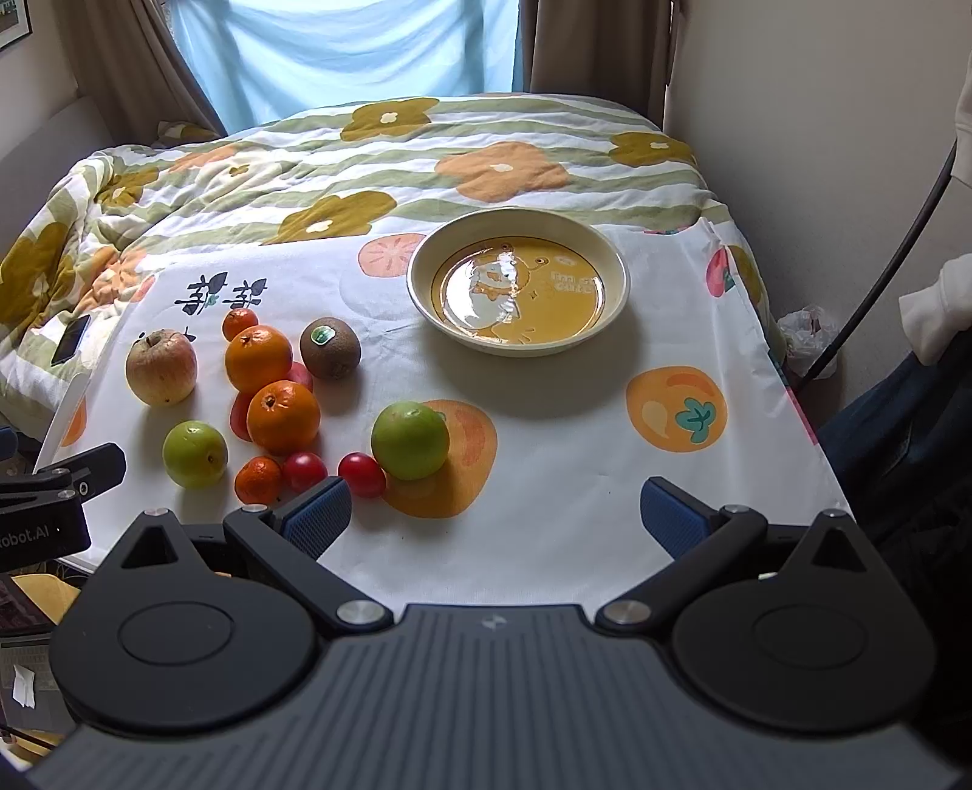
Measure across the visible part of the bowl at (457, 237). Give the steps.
Real span ≈ 19.9 cm
Edges: (406, 277), (629, 286)
Apparent span = √((629 - 406)² + (286 - 277)²) = 223 px
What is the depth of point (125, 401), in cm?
35.4
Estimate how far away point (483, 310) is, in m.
0.406
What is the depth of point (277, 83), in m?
1.329
